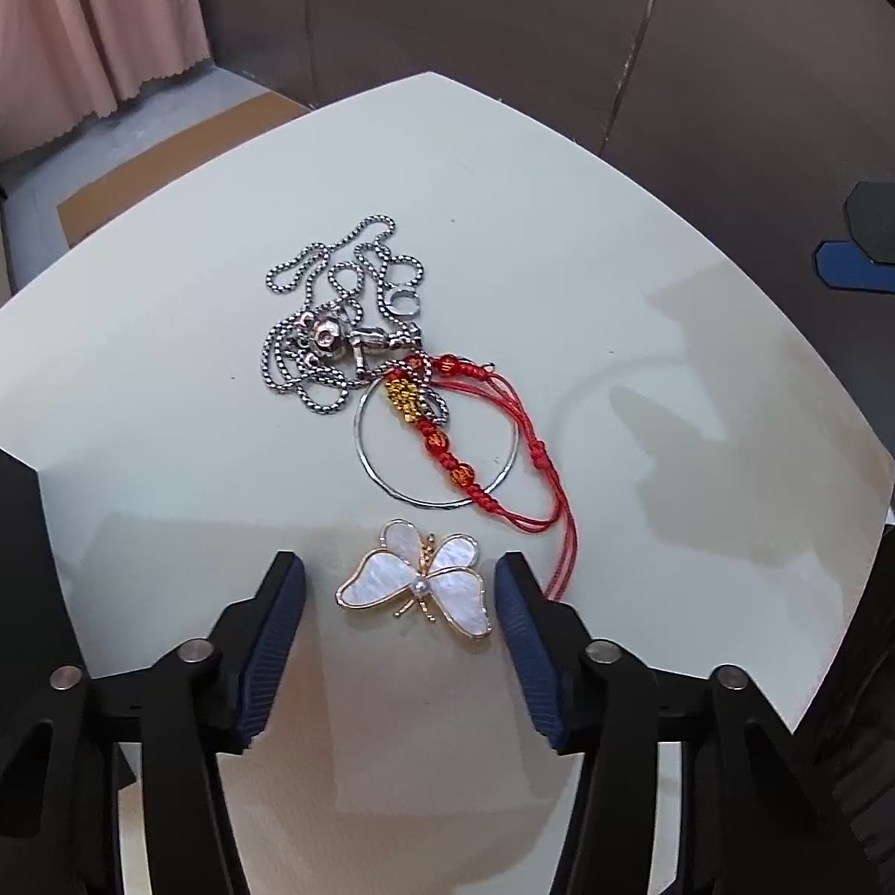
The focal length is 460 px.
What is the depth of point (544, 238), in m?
0.173
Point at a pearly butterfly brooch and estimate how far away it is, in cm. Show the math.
Location: (415, 569)
Endpoints: (360, 561), (483, 590)
Size in the image = √((483 − 360)² + (590 − 561)²) = 126 px
Real size ≈ 3.5 cm
Distance from the camera = focal length × real size ÷ size in the image = 460 × 3.5 ÷ 126 = 12.8 cm
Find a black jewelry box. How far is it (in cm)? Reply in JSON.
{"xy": [9, 565], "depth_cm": 9.6}
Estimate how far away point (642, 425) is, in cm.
14.2
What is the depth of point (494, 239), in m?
0.172
